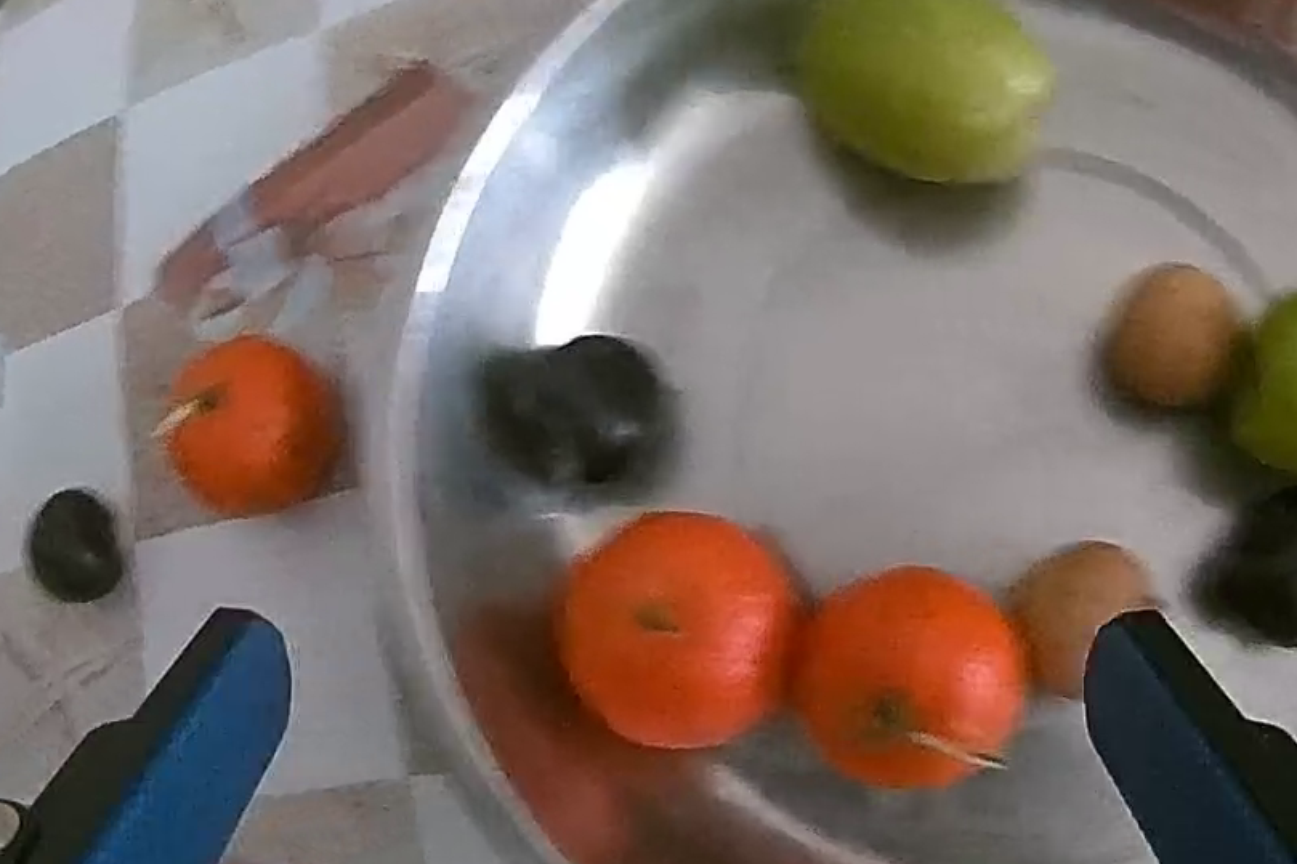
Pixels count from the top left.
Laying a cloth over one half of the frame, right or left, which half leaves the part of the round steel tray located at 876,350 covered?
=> Right.
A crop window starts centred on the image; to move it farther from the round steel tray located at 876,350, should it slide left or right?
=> Left.
